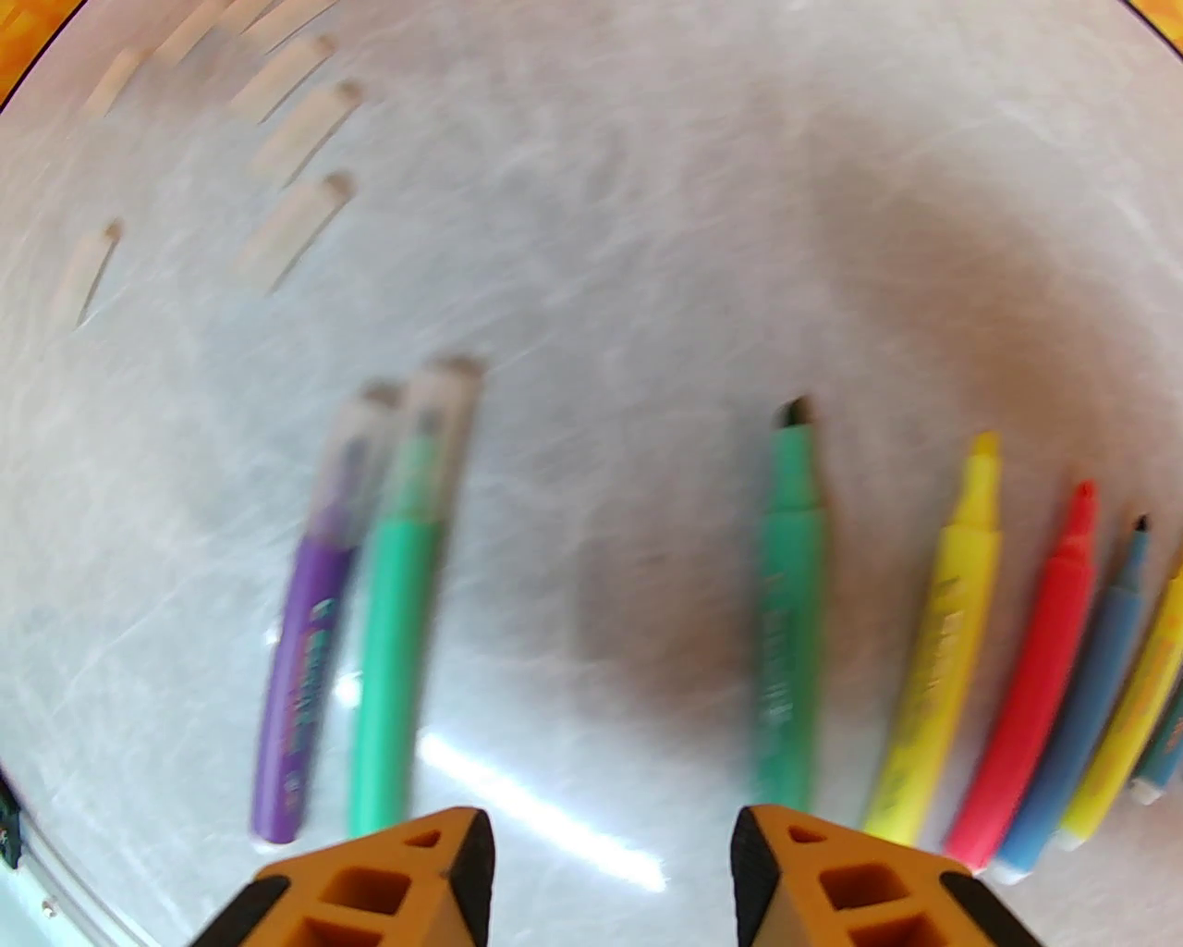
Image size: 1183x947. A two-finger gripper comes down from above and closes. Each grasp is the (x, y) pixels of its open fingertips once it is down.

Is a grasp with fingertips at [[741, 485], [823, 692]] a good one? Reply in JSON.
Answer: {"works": false, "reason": "finger_hits_object"}

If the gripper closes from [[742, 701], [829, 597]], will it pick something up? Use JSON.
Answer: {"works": false, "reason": "slips"}

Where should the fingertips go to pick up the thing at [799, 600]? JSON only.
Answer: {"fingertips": [[716, 619], [851, 611]]}

